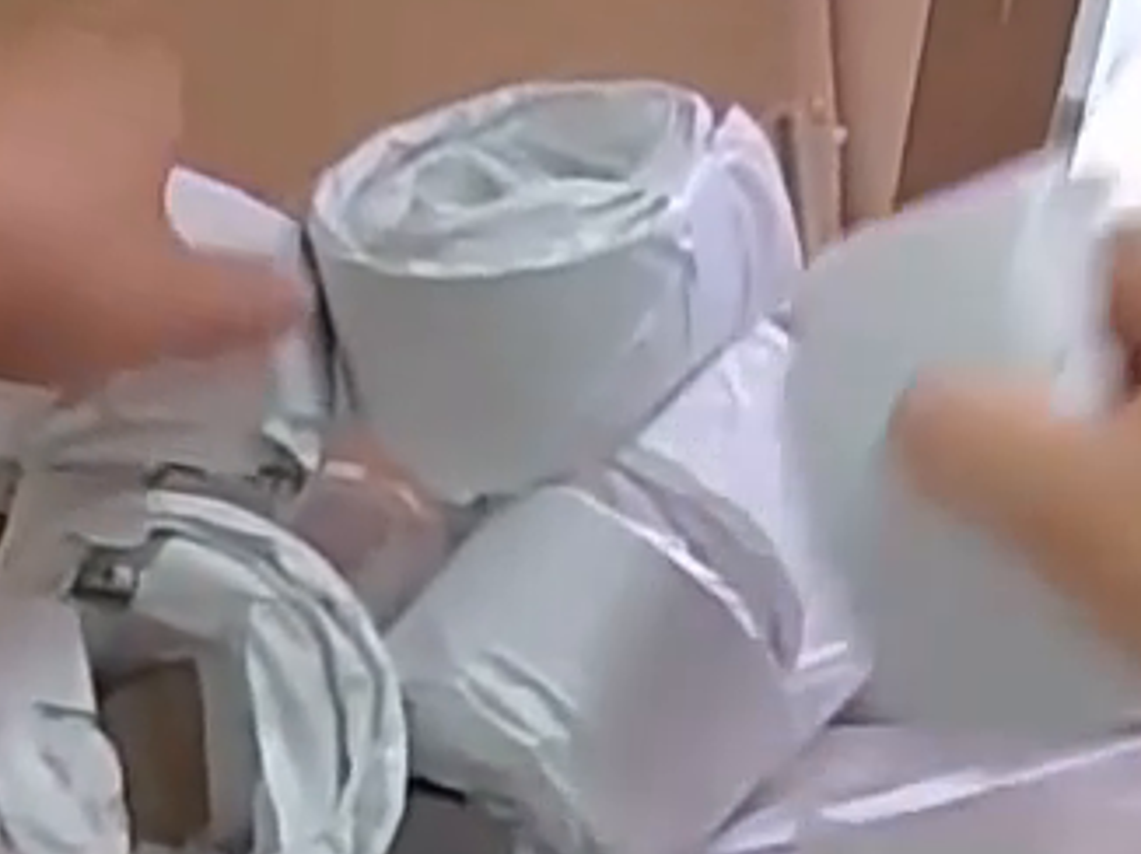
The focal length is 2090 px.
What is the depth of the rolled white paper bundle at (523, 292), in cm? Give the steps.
Edges: (332, 339), (791, 206)
Physical size ≈ 10.6 cm
Apparent size = √((791 - 332)² + (339 - 206)²) = 478 px
Depth = focal length · physical size / apparent size = 2090 · 10.6 / 478 = 46.3 cm
